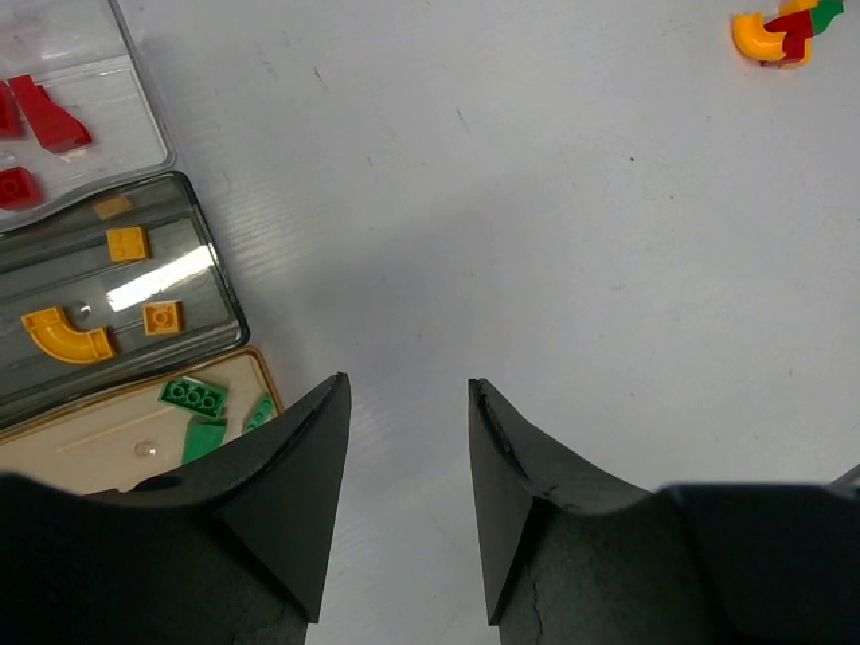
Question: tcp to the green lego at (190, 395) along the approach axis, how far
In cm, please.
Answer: Approximately 6.7 centimetres

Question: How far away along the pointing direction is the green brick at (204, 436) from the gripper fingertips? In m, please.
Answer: Approximately 0.049 metres

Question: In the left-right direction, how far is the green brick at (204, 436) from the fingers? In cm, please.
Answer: 11.3 centimetres left

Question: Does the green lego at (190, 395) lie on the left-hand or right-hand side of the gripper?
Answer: Left

